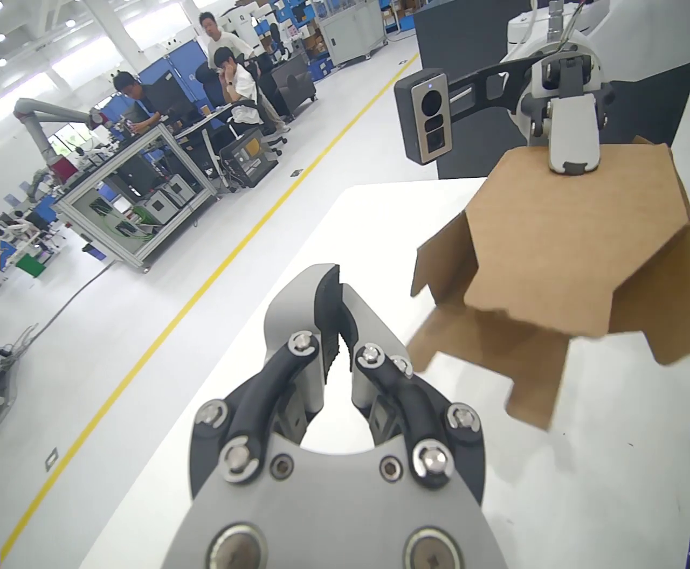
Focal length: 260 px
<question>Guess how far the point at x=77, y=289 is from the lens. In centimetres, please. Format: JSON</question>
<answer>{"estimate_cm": 307.7}</answer>
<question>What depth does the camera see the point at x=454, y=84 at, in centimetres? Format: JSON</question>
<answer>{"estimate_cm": 20.5}</answer>
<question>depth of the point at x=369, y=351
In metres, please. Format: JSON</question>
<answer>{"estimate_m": 0.085}</answer>
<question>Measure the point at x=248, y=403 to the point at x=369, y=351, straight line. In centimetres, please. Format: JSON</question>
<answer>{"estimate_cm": 4.0}</answer>
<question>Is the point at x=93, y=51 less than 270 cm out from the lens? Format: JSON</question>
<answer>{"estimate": false}</answer>
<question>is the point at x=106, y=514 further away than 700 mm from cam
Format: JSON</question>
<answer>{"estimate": true}</answer>
